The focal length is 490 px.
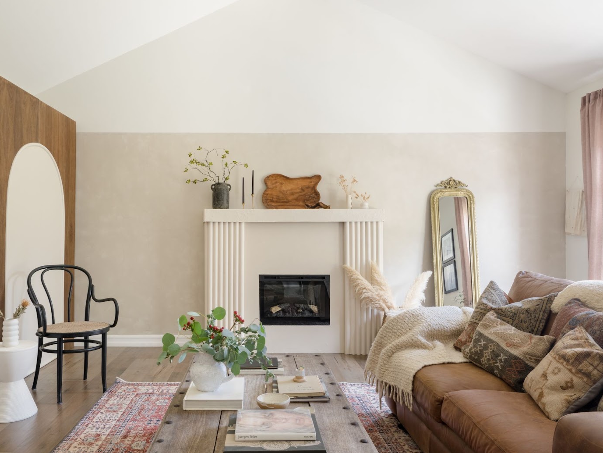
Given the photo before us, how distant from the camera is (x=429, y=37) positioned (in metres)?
4.72

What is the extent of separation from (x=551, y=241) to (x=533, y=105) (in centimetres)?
133

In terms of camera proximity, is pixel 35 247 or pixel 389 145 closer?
pixel 35 247

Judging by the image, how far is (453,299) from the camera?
4.62 meters

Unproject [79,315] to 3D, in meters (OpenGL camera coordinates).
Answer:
(-2.08, -0.83, -4.54)

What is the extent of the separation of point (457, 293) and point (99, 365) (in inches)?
128

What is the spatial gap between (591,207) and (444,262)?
4.26 ft

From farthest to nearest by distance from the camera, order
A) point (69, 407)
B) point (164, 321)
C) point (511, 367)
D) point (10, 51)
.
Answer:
1. point (164, 321)
2. point (10, 51)
3. point (69, 407)
4. point (511, 367)

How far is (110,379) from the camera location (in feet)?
11.8

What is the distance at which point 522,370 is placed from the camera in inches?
84.4

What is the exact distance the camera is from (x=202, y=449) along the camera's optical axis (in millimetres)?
1558

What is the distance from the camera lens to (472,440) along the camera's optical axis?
1.78 m

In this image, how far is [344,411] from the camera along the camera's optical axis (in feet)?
6.26

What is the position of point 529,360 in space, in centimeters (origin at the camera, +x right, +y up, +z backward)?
(100, -59, -215)

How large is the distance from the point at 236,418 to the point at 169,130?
3.47 metres

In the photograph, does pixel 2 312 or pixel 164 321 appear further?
pixel 164 321

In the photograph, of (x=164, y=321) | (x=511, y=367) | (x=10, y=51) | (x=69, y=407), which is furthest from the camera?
(x=164, y=321)

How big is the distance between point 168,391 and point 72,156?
8.06 feet

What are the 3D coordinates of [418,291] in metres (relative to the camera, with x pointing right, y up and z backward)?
(1.06, -0.59, -4.41)

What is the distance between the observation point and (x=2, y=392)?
2.80m

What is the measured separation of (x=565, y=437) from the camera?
135 centimetres

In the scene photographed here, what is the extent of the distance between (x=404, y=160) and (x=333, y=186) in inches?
28.9

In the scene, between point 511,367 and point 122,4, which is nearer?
point 511,367
